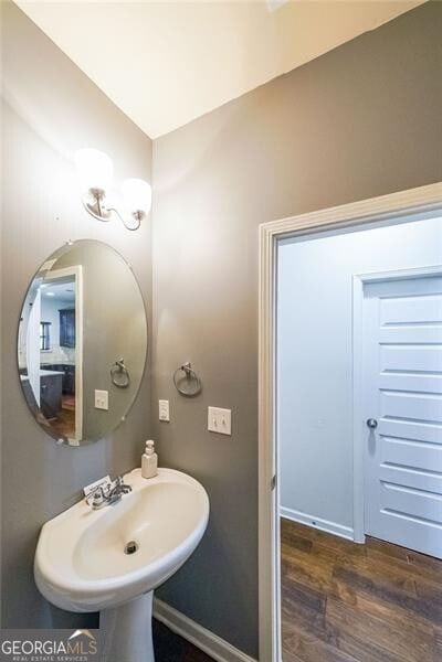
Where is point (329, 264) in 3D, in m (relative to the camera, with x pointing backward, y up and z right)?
(-2.14, 0.56, 0.91)

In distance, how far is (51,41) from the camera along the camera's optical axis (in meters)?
1.00

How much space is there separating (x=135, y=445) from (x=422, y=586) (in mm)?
1986

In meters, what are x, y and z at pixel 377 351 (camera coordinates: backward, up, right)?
(-2.03, -0.16, 1.23)

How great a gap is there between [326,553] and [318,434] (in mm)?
812

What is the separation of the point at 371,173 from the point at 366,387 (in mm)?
1642

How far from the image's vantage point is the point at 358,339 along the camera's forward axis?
2041 mm

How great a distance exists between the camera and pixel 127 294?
4.35 feet

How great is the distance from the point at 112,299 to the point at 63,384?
44 centimetres

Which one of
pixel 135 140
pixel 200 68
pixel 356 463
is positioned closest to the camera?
pixel 200 68

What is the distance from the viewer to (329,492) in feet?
6.93

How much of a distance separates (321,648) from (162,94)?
2802 millimetres

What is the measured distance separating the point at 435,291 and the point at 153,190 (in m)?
2.04

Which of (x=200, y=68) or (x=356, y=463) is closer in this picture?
(x=200, y=68)

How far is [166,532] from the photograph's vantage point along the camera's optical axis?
3.65ft

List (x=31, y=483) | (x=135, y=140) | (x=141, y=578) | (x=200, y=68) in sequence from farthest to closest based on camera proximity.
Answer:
(x=135, y=140) > (x=200, y=68) > (x=31, y=483) > (x=141, y=578)

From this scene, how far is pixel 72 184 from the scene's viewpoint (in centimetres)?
105

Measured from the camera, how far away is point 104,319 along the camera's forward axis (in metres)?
1.22

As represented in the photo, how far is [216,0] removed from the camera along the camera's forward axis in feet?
2.93

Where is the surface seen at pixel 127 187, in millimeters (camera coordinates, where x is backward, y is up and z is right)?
(-1172, 657, -425)

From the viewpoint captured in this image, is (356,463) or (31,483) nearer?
(31,483)

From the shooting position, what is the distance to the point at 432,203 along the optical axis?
0.85m

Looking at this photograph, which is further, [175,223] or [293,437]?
[293,437]
